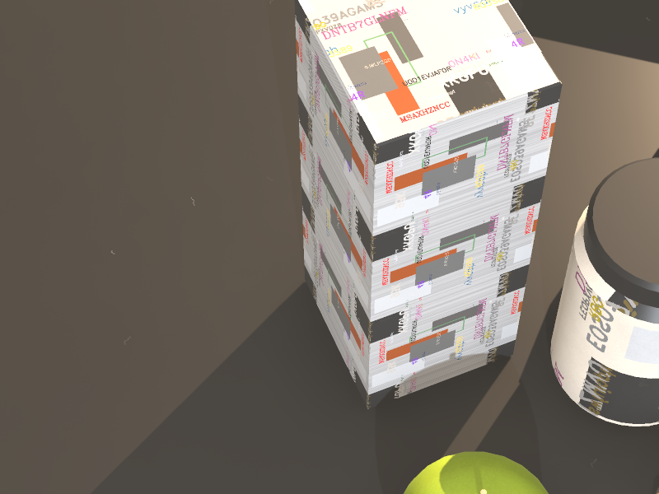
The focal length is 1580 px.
- What's the camera's distance to the box seen at <420, 181>?
- Roughly 56.6 cm from the viewpoint.
- Range to point <377, 40>?
- Approximately 56.3 cm.
- Is the camera closer to point <555, 109> than to point <507, 403>?
- Yes
- Point <119, 182> — depth?
- Maybe 76.8 cm.
- Can you estimate how far the box seen at <420, 181> is from point <377, 40>?
- Approximately 5.3 cm.
